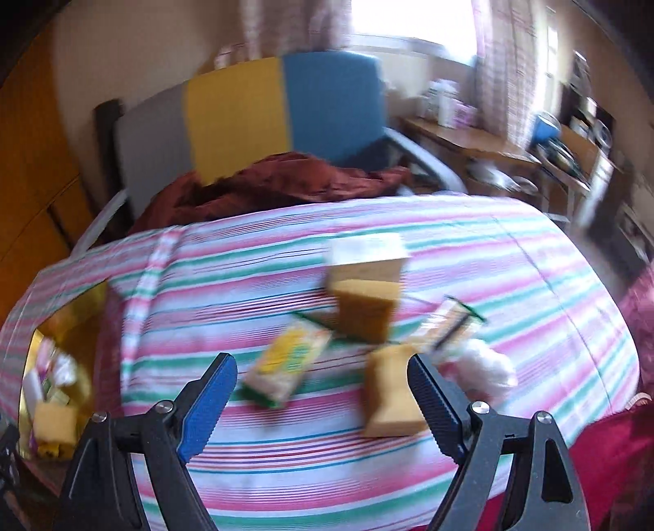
Depth reading at the sponge at (390, 392) (cm)?

Maybe 18.0cm.

camera-to-yellow-green packet at (286, 364) minus camera-to-pixel (411, 376) (cm)?

About 12.9cm further away.

How far does the sponge at (390, 392) sit from the white box at (368, 255) (cm)?

Around 16.2cm.

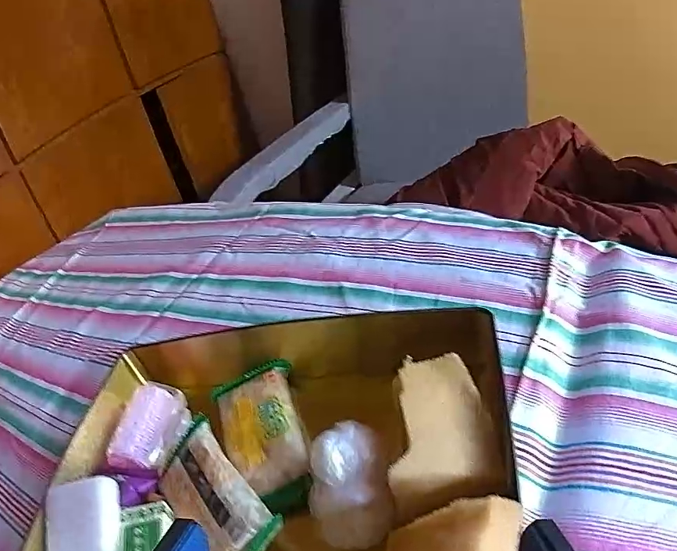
Depth reading at the gold tin at (503, 440) (cm)?

Maybe 20.6cm.

camera-to-pixel (543, 218) minus camera-to-pixel (566, 435) (cm)?

About 24.5cm further away.

How far does the gold tin at (503, 440) sit from pixel (669, 334) (cm)?

Around 19.4cm.

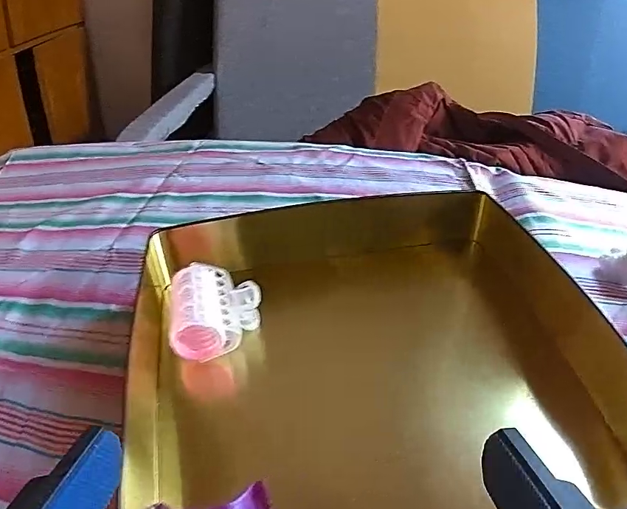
Depth reading at the gold tray at (562, 313) (cm)?

Maybe 28.1cm.

camera-to-pixel (487, 21) minus camera-to-pixel (257, 154) (cm)?

About 33.9cm further away.

How far does the gold tray at (562, 313) sit from the pink roller at (204, 310) (cm)?

Around 24.3cm.

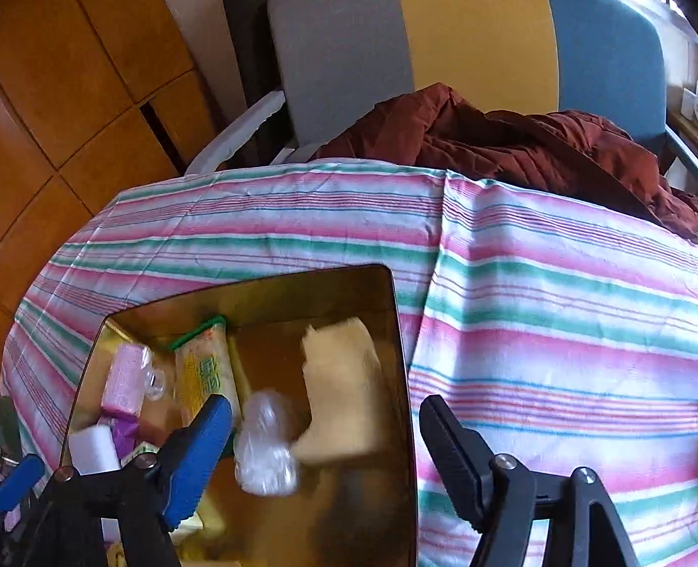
Depth reading at pixel (345, 159) (cm)?

Maybe 42.3cm.

camera-to-gold tin at (395, 345) minus camera-to-pixel (197, 445) (cm)?

About 8.7cm further away.

How far does pixel (197, 445) sit from the gold tin at (395, 345) (cm)?

Around 11.3cm.

